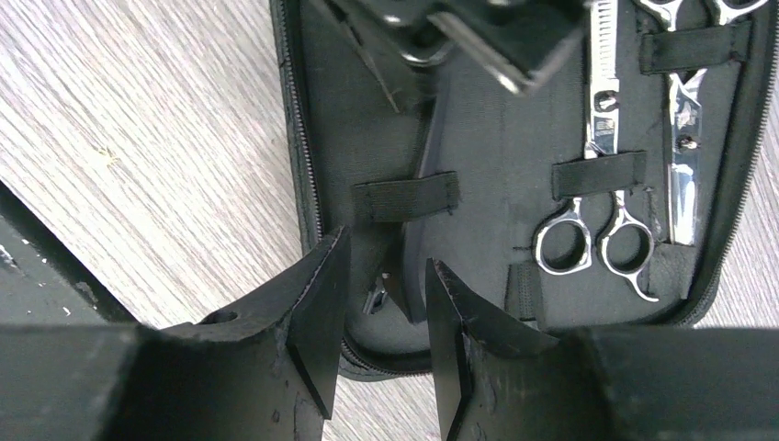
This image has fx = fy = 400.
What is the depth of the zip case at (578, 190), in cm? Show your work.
Physical span ~ 19.0 cm
Opposite edges: (296, 190), (747, 190)
Span in pixels = 747 - 296 = 451 px
Depth = focal length * physical span / span in pixels = 400 * 19.0 / 451 = 16.9 cm
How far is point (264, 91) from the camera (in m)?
0.152
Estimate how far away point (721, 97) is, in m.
0.166
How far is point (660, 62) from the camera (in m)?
0.160
